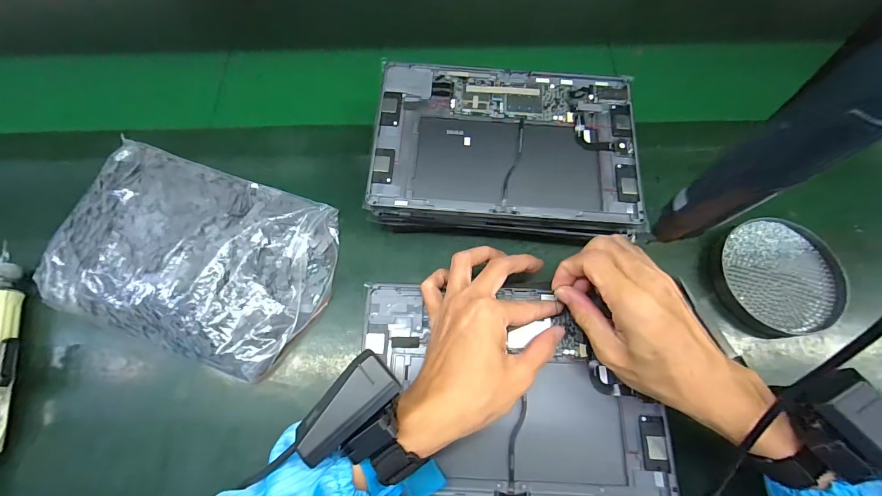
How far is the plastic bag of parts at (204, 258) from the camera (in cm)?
37.1
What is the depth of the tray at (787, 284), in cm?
36.8
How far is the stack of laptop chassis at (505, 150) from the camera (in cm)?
39.3
